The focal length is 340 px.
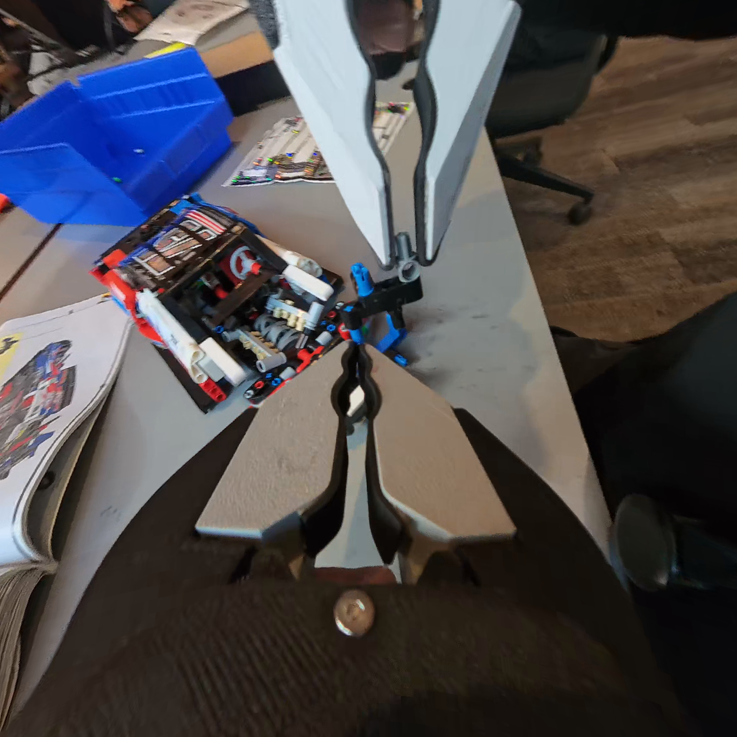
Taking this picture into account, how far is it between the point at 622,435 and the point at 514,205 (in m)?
1.37

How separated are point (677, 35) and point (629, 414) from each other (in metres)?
0.25

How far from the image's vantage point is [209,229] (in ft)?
0.75

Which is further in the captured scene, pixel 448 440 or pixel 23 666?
pixel 23 666

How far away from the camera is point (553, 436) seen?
17.4 cm

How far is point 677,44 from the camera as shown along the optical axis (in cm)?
165.3

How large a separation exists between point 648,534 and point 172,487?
0.16 metres

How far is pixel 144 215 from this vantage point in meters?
0.39

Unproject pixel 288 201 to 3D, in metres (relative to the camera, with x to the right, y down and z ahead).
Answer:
(-0.086, -0.178, 0.366)

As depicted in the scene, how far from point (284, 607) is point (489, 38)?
0.13 meters

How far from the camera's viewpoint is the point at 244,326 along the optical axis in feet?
0.73

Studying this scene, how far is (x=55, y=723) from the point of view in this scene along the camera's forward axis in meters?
0.04

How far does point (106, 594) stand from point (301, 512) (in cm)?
3.3

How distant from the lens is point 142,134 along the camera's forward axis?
1.756ft

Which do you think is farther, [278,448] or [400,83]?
[400,83]

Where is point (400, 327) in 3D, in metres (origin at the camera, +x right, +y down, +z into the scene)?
(0.019, -0.024, 0.206)

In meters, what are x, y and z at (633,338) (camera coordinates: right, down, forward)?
(0.701, -0.077, 0.916)

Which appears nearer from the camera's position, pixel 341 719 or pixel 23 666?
pixel 341 719

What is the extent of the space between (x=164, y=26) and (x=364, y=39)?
25.10 inches

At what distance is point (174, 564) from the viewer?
0.187ft

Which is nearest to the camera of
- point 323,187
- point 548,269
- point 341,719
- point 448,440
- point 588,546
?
point 341,719

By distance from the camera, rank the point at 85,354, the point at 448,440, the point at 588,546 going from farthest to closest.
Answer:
the point at 85,354
the point at 448,440
the point at 588,546

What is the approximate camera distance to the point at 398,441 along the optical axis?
0.09 meters
